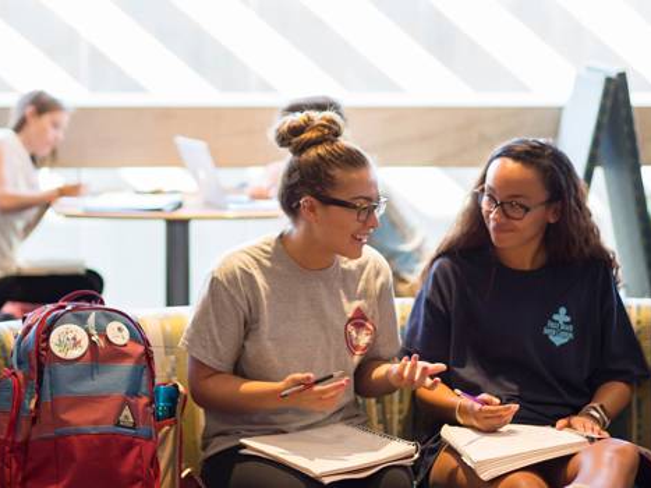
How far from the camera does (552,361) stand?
3.09 meters

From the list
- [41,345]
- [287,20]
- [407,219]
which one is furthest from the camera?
[287,20]

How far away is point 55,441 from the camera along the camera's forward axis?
2652mm

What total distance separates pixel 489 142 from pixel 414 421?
297cm

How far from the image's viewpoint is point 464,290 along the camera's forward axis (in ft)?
10.3

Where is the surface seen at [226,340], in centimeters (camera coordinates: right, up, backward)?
(-19, -19, -287)

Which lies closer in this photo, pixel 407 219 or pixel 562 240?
pixel 562 240

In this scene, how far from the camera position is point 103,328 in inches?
108

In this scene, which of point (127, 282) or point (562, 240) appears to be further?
point (127, 282)

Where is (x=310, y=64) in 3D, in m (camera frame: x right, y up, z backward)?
(-0.07, 0.77, -6.30)

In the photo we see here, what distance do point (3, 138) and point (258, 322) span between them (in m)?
2.58

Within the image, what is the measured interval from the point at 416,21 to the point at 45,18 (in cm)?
158

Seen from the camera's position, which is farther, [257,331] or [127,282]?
[127,282]

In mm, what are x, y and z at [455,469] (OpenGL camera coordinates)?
(260, -451, -2902)

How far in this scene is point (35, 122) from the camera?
17.7 ft

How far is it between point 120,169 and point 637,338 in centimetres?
344

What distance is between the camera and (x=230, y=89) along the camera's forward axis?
6.32 m

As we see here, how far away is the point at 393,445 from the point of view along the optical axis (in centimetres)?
285

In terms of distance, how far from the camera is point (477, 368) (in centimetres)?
310

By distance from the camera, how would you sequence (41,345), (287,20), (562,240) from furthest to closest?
(287,20) → (562,240) → (41,345)

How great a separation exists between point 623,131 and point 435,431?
232 centimetres

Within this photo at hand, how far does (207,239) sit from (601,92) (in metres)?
2.11

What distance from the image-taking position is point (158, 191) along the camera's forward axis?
5524mm
